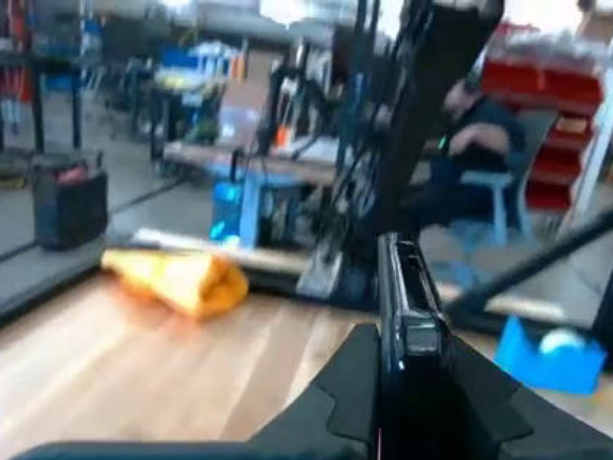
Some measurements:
From end to end, how long is the cloth at <197, 281> in meters?
Answer: 0.166
